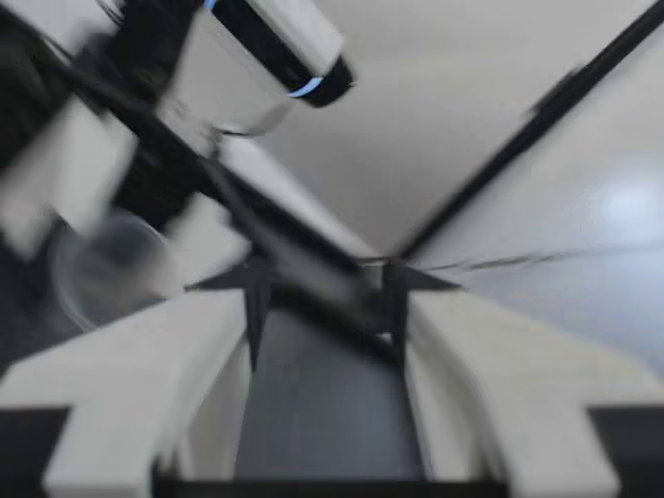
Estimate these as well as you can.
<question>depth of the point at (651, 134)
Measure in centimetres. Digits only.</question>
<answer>71.5</answer>
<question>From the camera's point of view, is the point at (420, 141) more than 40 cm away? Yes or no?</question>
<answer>Yes</answer>
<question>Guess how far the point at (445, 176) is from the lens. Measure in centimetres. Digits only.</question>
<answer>85.2</answer>
